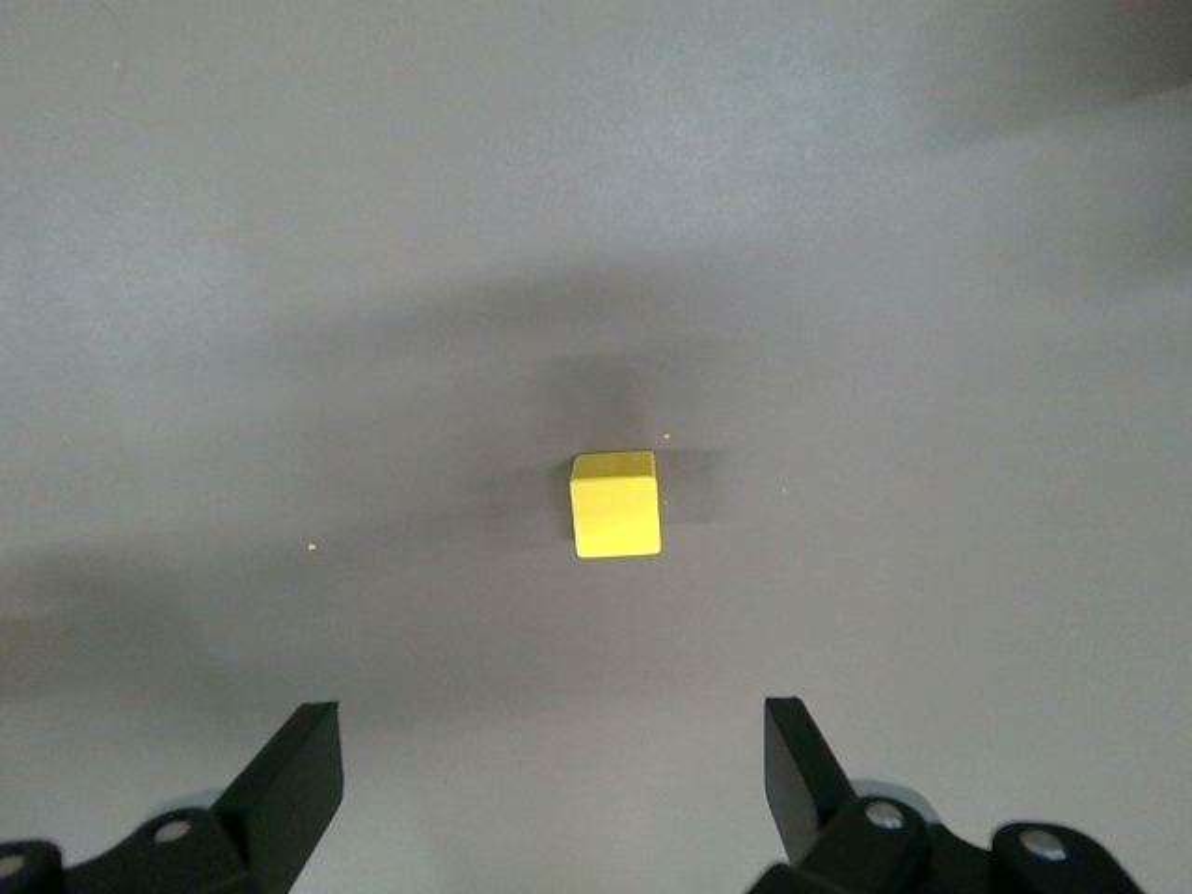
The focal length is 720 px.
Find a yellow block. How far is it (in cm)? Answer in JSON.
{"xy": [615, 485], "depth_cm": 41.6}
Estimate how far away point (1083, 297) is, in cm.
41.5
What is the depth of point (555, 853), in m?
0.56
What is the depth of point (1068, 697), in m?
0.50
